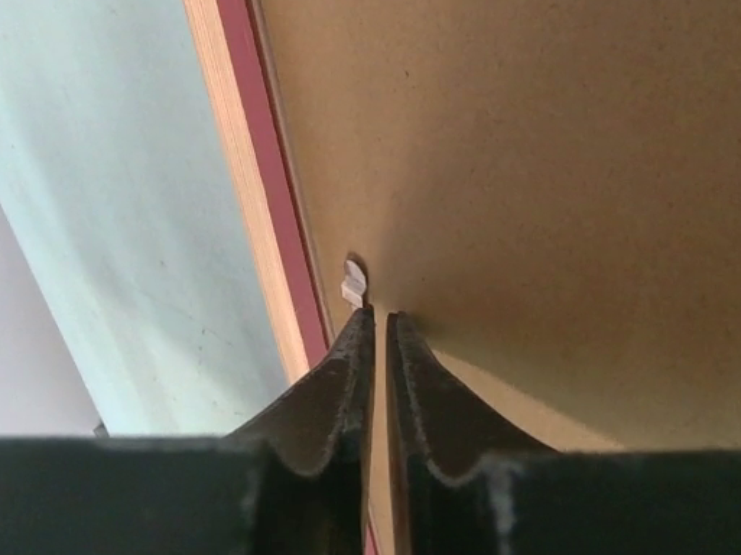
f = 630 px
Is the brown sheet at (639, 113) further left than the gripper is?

no

